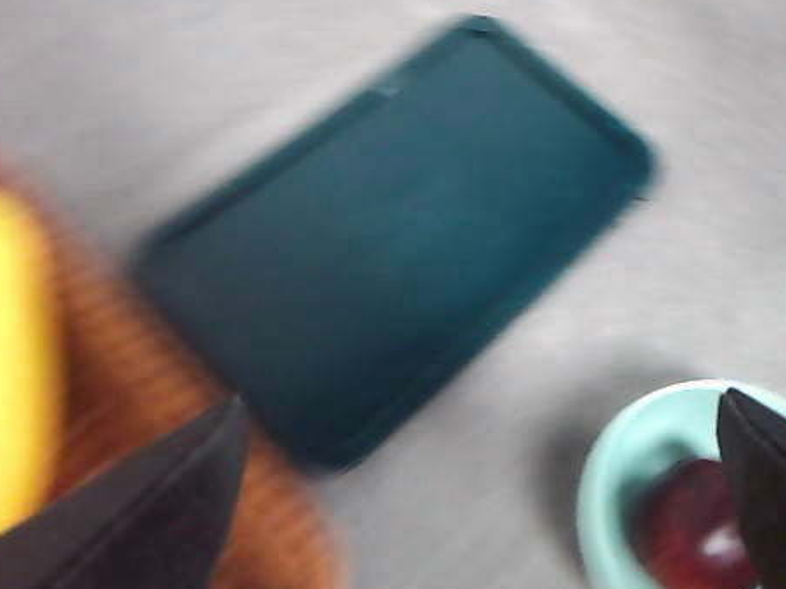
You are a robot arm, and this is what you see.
**The teal bowl @ (667, 428) sits on which side of the fingers, left or right?**
Right.

**After a 500 mm push forward along its pointing axis, is the end effector still shy of the teal bowl @ (667, 428)? Write 1 for yes and 0 for no.**
0

